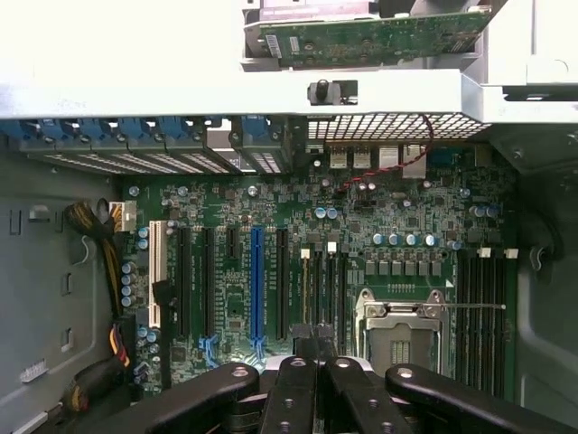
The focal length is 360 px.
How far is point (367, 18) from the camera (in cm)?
22.4
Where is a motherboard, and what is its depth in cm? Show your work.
Pixel: (398, 258)
Edges: (123, 267), (515, 271)
Size in pixels = sqrt((515 - 123)^2 + (271 - 267)^2) = 392 px
Actual size ≈ 31.7 cm
Depth = focal length * actual size / size in pixels = 360 * 31.7 / 392 = 29.1 cm
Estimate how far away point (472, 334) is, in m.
0.279
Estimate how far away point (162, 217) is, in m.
0.296
